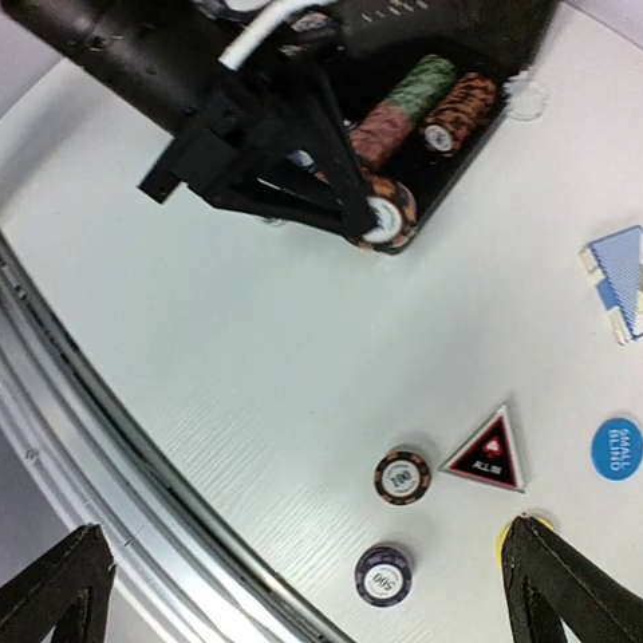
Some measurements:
The camera is separated from the brown chip @ x=405, y=474 by 316 millimeters.
The metal rail appears at a camera distance of 364 millimeters.
To line up on the purple chip @ x=383, y=575, the camera view shows the gripper should go down.
Only counting the approach direction, the black triangular marker is forward of the fingertip plane by 177 millimeters.
I need to move sideways to line up with the blue card deck, and the move is 274 millimeters to the right.
Centering the tool tip on the blue button calls for a sideways translation of 247 millimeters to the right.
In the photo, the purple chip @ x=383, y=575 is found to the right of the gripper.
Relative to the end effector, the brown chip @ x=405, y=474 falls on the right.
